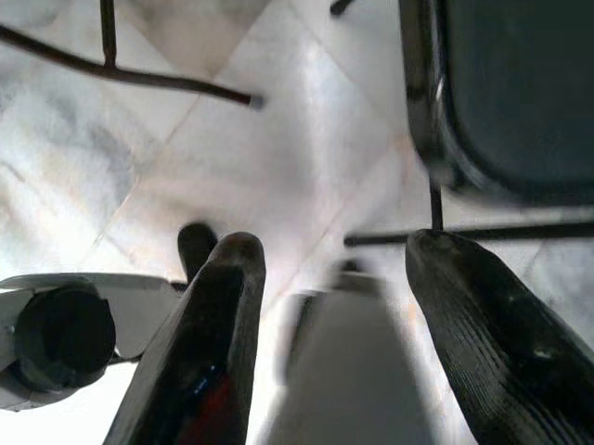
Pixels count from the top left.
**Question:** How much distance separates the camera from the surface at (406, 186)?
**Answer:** 64.5 cm

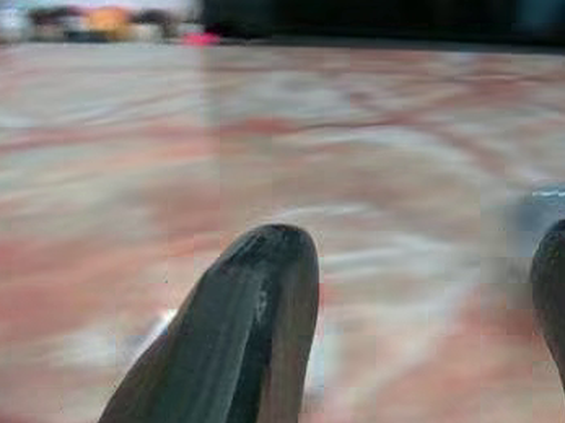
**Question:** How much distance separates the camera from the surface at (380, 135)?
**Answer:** 59.1 cm

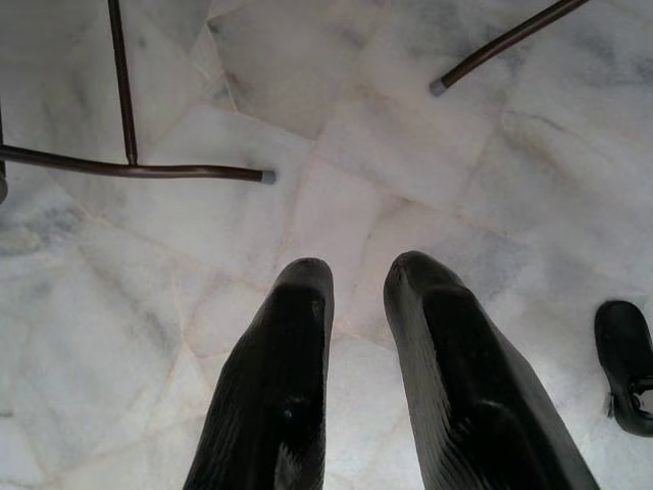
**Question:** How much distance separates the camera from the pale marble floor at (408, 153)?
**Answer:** 73.0 cm

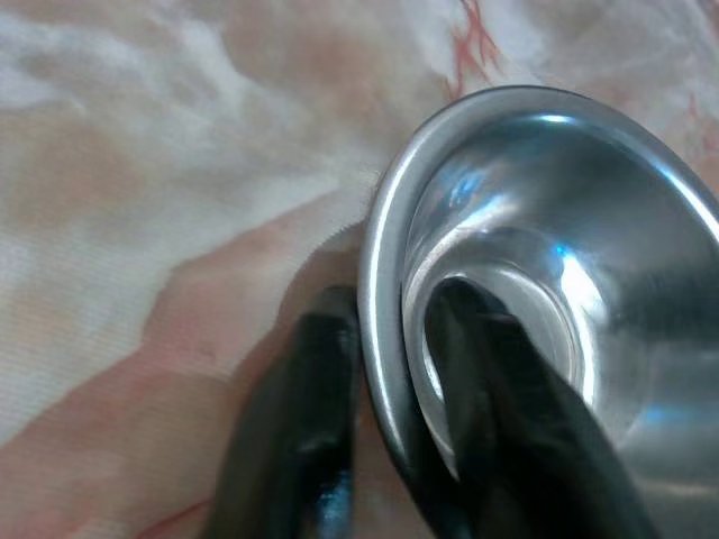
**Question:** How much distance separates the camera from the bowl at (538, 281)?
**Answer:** 14.8 cm

